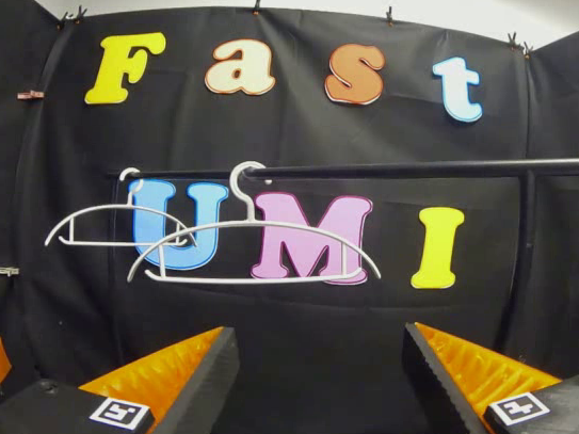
What is the depth value of the surface at (337, 207)?
[A] 1.563 m
[B] 0.990 m
B
Estimate, in the real 3D scene, the distance from the surface at (292, 81) to the surface at (333, 28).
[A] 0.495 m
[B] 0.179 m
[C] 0.298 m
C
depth of the surface at (487, 112)
[A] 0.484 m
[B] 0.228 m
[C] 1.025 m
[D] 0.108 m
C
How far is the surface at (559, 121) from the surface at (87, 135)?
[A] 1.689 m
[B] 0.610 m
[C] 1.015 m
[D] 2.811 m
A
From the surface at (487, 112), how far is the surface at (337, 207)?
[A] 0.184 m
[B] 0.095 m
[C] 0.357 m
[D] 0.692 m
D
How far back from the lens is the surface at (559, 121)?
[A] 0.904 m
[B] 1.967 m
A
distance camera the surface at (292, 81)
[A] 1.017 m
[B] 2.207 m
A
